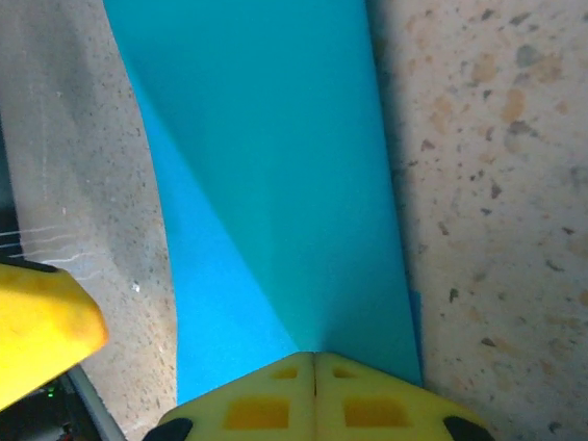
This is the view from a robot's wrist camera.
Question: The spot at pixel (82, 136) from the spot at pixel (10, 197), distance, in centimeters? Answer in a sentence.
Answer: A straight line from the spot at pixel (82, 136) to the spot at pixel (10, 197) would be 50.0 cm long.

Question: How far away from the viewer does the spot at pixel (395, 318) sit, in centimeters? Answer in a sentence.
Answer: The camera sees the spot at pixel (395, 318) at a depth of 7.6 cm.

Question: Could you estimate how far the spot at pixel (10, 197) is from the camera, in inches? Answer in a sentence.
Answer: The camera is separated from the spot at pixel (10, 197) by 24.9 in.

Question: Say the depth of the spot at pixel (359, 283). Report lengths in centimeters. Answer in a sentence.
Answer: Along the camera's viewing axis, the spot at pixel (359, 283) is 8.1 cm out.

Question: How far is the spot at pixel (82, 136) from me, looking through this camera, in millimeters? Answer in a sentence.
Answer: Measured from the camera, the spot at pixel (82, 136) is 240 mm away.

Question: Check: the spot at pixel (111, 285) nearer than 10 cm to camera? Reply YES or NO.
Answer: NO

